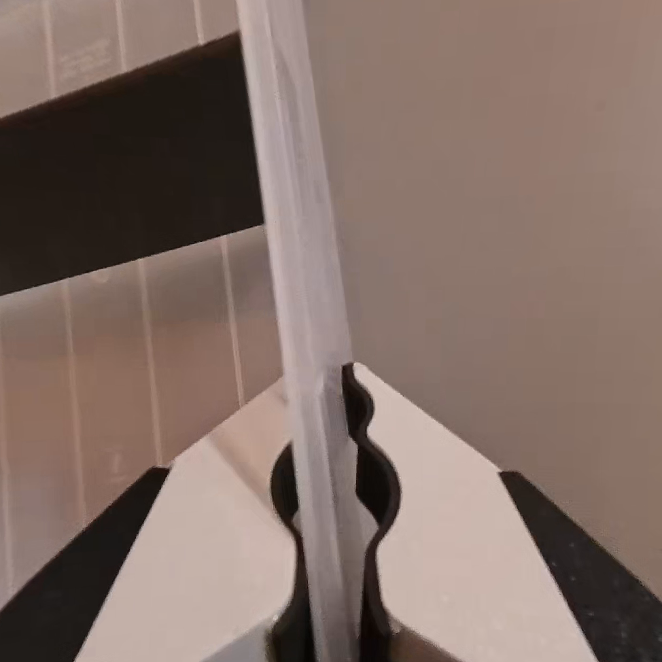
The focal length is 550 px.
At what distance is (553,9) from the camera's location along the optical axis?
0.660 ft

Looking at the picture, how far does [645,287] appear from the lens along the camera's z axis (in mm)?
168

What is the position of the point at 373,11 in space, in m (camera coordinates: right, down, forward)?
(0.015, -0.110, 0.220)

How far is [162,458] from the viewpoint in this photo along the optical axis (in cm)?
19.3

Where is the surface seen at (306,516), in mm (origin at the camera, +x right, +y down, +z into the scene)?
(-4, 32, 87)

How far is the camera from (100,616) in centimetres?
6.5

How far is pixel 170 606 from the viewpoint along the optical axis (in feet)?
0.217

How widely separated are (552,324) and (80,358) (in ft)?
0.561

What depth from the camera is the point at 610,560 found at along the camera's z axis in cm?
7.4

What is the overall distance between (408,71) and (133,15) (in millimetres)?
122

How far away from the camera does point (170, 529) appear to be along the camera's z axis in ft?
0.259

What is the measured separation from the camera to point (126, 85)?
143 mm

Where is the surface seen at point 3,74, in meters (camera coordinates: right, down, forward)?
(-0.144, -0.107, 0.264)

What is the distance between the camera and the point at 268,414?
0.356 ft
